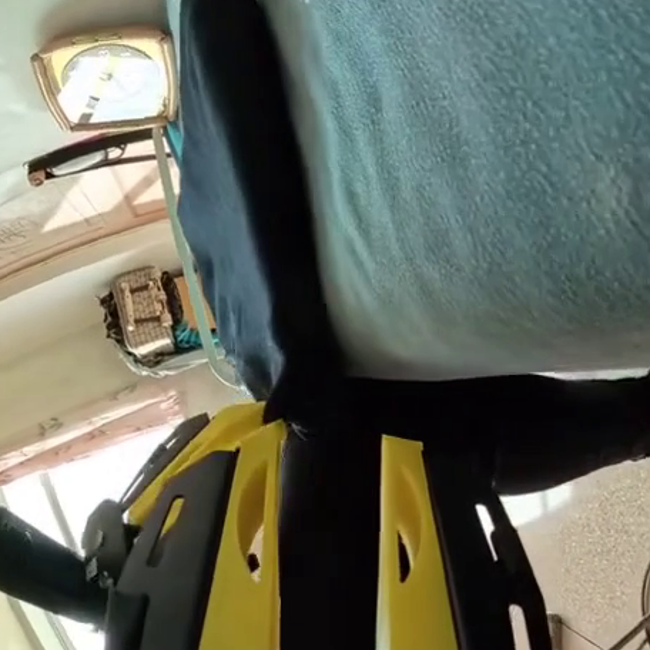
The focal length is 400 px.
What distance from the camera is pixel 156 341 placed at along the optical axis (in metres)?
2.679

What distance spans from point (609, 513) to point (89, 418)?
3.781 m

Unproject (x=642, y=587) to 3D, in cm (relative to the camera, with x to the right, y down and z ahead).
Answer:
(71.4, 51.3, 57.6)

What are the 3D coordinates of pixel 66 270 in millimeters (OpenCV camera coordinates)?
(-1642, -451, 2345)

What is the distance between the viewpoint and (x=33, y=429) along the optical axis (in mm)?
3111

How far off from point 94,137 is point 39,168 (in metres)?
0.265

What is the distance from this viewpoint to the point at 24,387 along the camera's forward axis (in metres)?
3.151

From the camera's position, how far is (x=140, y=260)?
2671 mm

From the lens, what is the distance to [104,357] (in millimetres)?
3373

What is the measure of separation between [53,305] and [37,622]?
11.131 feet

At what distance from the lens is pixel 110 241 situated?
7.974 feet

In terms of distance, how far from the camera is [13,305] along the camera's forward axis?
2378mm

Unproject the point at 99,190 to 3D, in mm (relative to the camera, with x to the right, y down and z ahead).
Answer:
(-1115, -745, 1870)

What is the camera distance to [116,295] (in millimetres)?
2705

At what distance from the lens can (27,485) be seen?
3209 millimetres

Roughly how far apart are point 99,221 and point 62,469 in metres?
2.578
